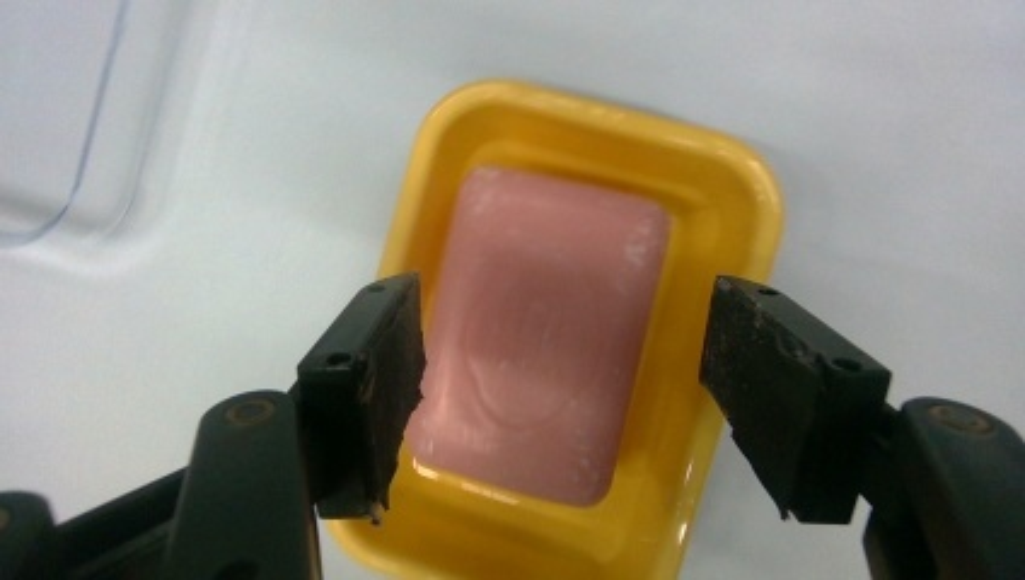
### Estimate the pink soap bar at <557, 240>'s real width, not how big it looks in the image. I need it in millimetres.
50 mm

